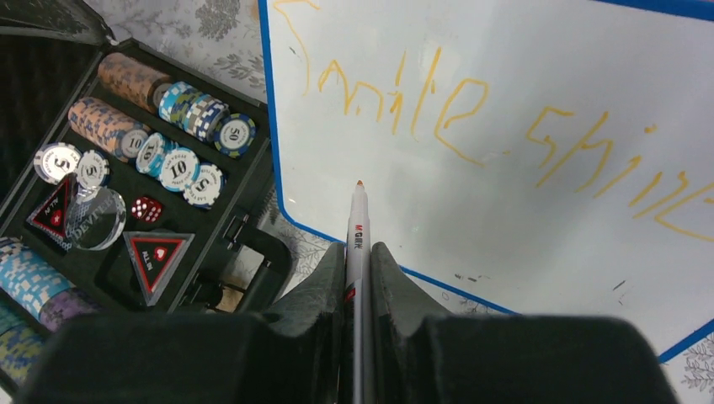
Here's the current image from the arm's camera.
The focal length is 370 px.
which farther pixel (x=67, y=314) or pixel (x=471, y=264) ... Pixel (x=67, y=314)
larger camera distance pixel (x=241, y=204) or pixel (x=623, y=93) ... Pixel (x=241, y=204)
pixel (x=444, y=215) observed depth ... 24 centimeters
sensor-to-pixel (x=184, y=214) distance ... 32 centimeters
